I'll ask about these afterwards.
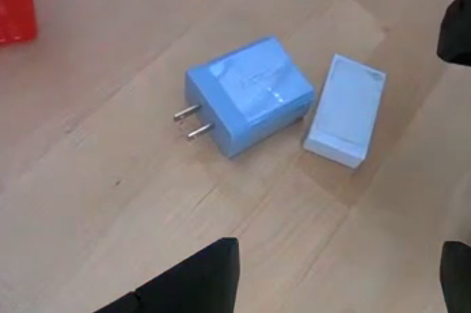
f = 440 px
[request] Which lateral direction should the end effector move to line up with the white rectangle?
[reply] right
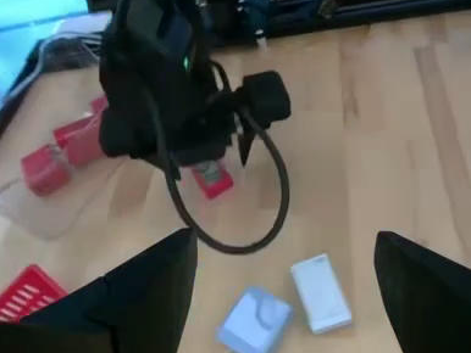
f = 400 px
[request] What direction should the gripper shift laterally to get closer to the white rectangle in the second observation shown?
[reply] right
